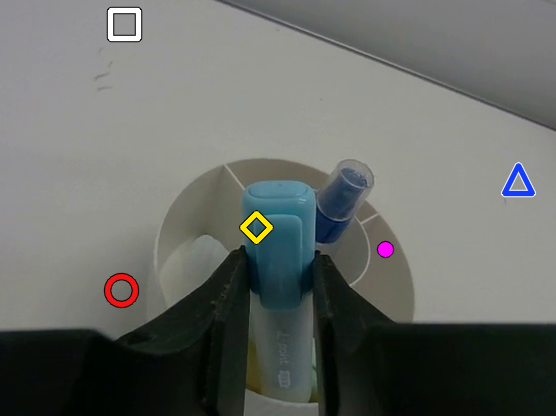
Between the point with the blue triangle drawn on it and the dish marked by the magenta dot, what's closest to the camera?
dish marked by the magenta dot
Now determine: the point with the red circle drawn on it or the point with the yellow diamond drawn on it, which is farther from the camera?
point with the red circle drawn on it
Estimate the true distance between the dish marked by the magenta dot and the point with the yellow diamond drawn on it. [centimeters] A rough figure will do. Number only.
15
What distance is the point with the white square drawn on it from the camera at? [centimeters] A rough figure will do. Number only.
45
